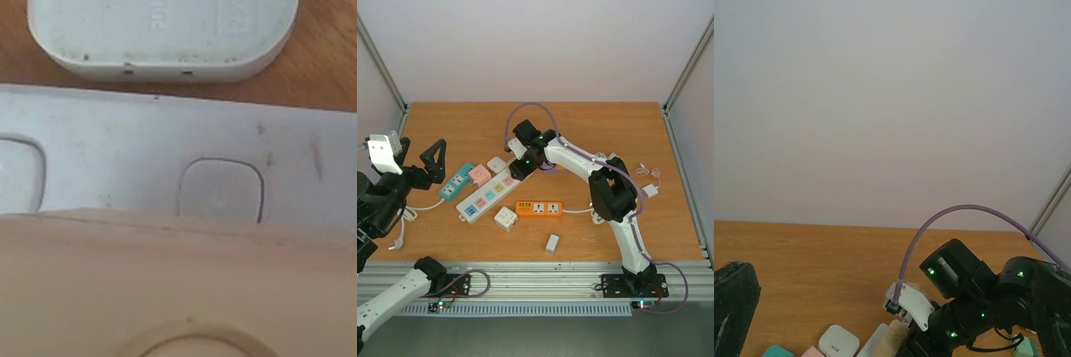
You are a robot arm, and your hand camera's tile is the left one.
Estimate the camera's range to the spot at [132, 206].
A: 0.190 meters
B: 0.118 meters
B
How far does the spot at [132, 206] sit from the spot at [12, 303]?
A: 0.029 meters
B: 0.014 meters
C: 0.063 meters
C
What's nearer the camera in this picture, the spot at [89, 230] or the spot at [305, 57]?
A: the spot at [89, 230]
B: the spot at [305, 57]
A
how far the spot at [305, 57] from the spot at [89, 230]
A: 0.051 meters
B: 0.027 meters
C: 0.180 meters
D: 0.096 meters
D
What distance is the spot at [209, 145] from the camera at?
A: 0.056 meters
B: 0.117 meters
B
The spot at [299, 62] vs the spot at [12, 303]: how much deeper into the scene is the first?
A: 0.050 meters
B: 0.089 meters
C: 0.156 meters
B
How much distance lies between the spot at [339, 75] and the spot at [299, 62], point to point, in meters?
0.009 meters
Where along the depth axis is the spot at [339, 75], counting from the camera?
A: 0.306 meters
B: 0.067 meters
C: 0.143 meters
D: 0.652 meters
C
